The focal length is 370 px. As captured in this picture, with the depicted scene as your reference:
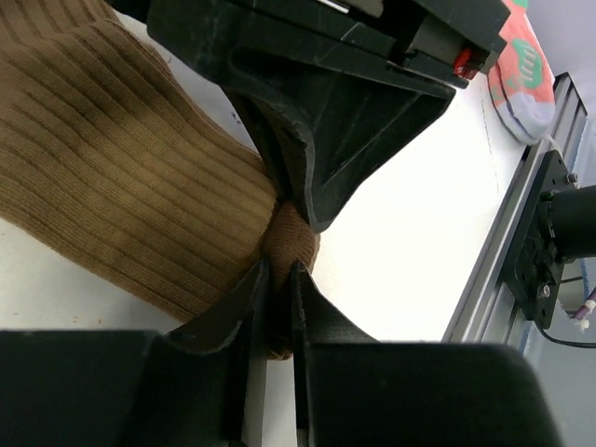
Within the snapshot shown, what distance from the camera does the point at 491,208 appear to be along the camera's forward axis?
0.30m

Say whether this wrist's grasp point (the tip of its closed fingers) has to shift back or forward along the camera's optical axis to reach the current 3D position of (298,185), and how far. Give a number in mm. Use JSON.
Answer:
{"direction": "back", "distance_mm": 20}

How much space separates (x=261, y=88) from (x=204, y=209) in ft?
0.27

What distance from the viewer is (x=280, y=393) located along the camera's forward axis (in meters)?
0.16

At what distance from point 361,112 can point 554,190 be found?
0.31 metres

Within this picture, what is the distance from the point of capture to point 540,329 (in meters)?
0.30

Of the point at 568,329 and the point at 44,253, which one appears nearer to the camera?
the point at 44,253

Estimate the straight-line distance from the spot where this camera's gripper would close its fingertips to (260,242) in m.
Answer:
0.01

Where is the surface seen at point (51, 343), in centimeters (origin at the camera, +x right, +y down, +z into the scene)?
(-2.3, 1.1, 3.3)

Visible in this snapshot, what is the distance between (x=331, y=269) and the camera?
18.6 centimetres

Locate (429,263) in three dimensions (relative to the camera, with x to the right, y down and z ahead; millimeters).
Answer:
(87, 24, 237)

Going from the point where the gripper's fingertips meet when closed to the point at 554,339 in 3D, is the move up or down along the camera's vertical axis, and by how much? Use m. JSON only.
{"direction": "down", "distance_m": 0.073}

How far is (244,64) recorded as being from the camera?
0.06m

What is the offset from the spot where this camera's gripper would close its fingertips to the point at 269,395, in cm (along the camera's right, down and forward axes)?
(-0.6, 5.4, 0.4)

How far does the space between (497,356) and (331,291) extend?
75 millimetres

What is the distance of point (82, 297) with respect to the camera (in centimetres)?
12.0

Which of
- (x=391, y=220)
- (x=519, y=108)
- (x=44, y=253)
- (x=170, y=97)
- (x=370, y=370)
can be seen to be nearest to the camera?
(x=370, y=370)

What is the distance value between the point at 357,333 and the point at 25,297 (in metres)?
0.10

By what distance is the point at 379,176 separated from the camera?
8.74 inches

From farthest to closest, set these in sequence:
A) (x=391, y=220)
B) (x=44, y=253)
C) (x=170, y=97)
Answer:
(x=391, y=220), (x=170, y=97), (x=44, y=253)

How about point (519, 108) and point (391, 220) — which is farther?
point (519, 108)

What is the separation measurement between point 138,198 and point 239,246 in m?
0.04

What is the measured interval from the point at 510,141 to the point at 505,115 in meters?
0.03

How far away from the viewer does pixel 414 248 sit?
230 mm

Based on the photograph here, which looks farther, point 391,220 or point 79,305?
point 391,220

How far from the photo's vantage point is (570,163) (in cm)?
43.8

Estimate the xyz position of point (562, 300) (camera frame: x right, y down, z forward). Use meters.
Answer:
(0.261, 0.073, 0.353)
